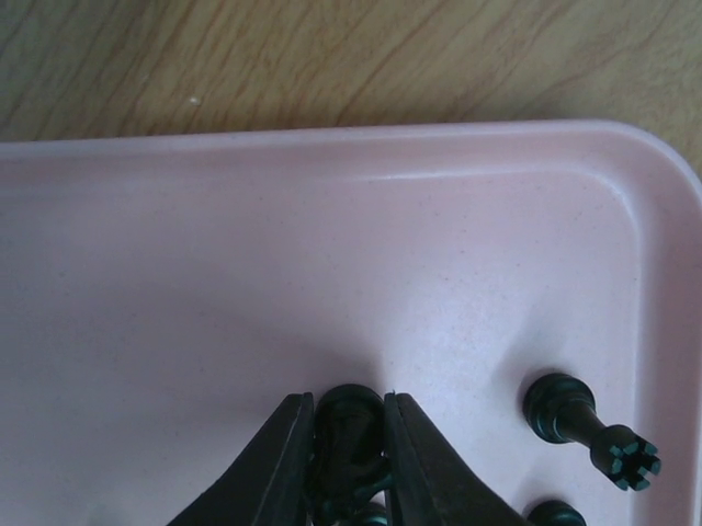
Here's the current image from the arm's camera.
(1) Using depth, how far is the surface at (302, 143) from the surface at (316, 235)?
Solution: 2.1 centimetres
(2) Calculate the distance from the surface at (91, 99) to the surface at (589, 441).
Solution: 12.7 centimetres
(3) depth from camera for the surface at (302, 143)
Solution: 8.2 centimetres
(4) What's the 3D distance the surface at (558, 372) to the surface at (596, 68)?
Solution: 7.5 centimetres
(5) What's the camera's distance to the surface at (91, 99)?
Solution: 8.6 centimetres
